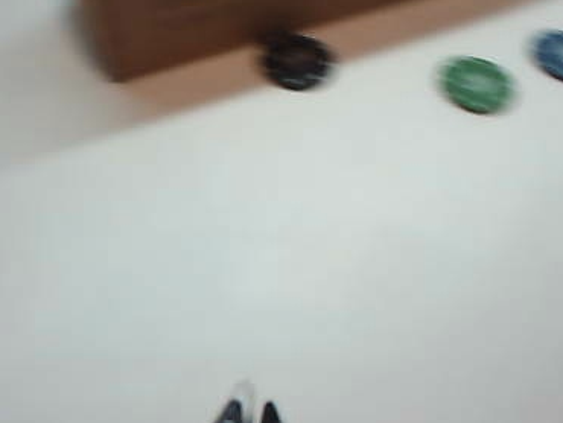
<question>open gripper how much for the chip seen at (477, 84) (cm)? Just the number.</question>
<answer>3.7</answer>
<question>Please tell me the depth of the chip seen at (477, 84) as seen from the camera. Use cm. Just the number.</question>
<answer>34.9</answer>
